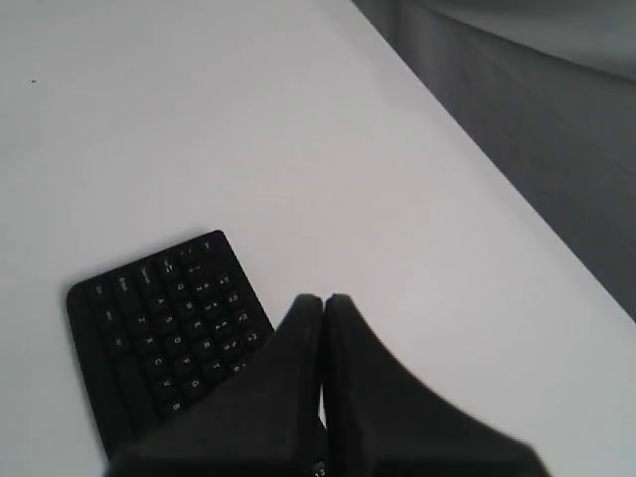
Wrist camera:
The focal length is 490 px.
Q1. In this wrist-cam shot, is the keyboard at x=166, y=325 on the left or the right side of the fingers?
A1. Left.

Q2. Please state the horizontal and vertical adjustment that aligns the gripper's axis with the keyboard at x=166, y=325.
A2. Left by 4.8 inches and down by 5.9 inches.

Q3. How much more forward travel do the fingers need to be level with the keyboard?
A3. 9.8 inches.

